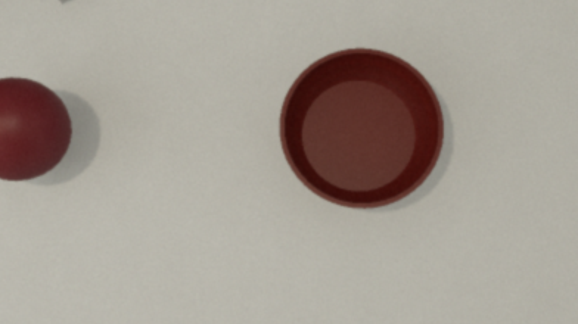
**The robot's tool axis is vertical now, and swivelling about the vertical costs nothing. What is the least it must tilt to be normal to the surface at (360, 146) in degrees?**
0

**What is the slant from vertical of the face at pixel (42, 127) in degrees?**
39

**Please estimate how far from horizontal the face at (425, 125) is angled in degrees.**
62

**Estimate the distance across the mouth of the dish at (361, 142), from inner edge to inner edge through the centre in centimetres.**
9.9

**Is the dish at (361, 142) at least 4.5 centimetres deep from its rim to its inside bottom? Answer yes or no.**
No.

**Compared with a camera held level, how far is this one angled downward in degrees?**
80

